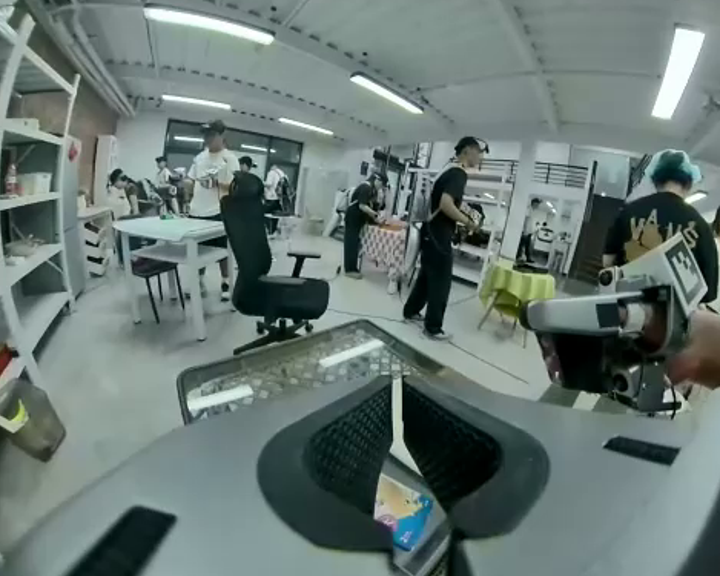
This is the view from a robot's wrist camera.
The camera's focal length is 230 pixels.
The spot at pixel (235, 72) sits 2.5 m from the camera.
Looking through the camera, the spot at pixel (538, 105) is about 1.9 m away.
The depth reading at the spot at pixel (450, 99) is 2.6 m.
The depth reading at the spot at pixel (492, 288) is 1.9 m.
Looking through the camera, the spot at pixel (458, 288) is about 3.3 m away.
